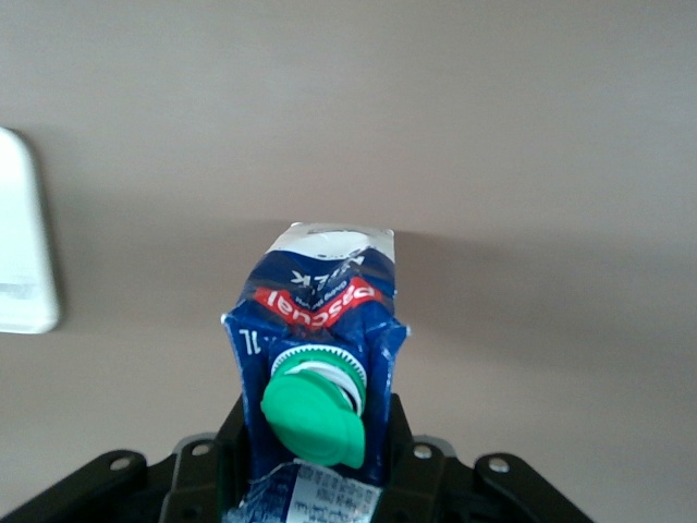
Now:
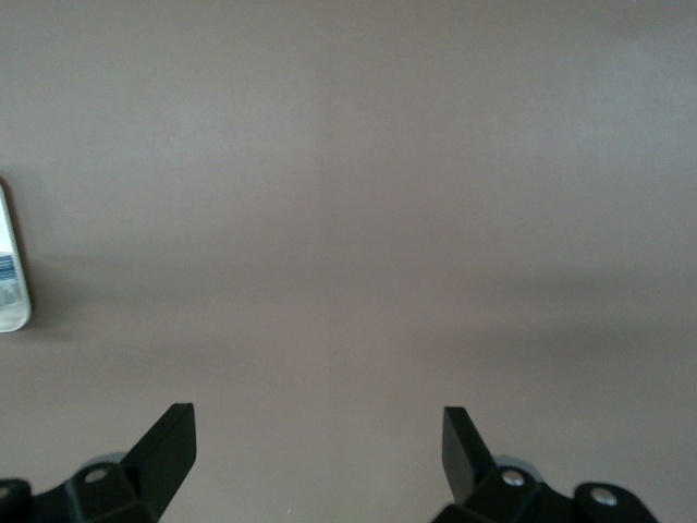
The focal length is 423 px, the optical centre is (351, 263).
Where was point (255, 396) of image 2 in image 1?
hidden
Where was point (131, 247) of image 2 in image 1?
[192, 250]
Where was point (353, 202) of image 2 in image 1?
[499, 230]
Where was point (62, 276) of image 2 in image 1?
[102, 273]
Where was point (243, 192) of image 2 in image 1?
[350, 198]
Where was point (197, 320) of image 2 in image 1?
hidden
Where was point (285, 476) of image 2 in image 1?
out of view
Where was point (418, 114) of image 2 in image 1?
[619, 122]
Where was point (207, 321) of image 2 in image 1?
hidden
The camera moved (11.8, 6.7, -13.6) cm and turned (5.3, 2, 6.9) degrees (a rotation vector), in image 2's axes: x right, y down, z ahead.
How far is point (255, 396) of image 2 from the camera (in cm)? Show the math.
Match in image 1: hidden, so can't triangulate
Depth by eye: about 58.9 cm
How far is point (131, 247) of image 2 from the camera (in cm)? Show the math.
Match in image 1: (192, 250)
Lens distortion: small
With the camera's turn undone = (192, 250) rotated by (-5.3, -2, -6.9) degrees = (176, 310)
Disparity in y = 310 - 247 = 63 px
Pixels from centre = 310 - 263 = 47 px
Depth = (focal length * move down - pixels from centre * move ahead) / disparity = (423 * 6.7 - 47 * (-13.6)) / 63 = (2834.1 - (-639.2)) / 63 = 3473.3 / 63 = 55.1 cm
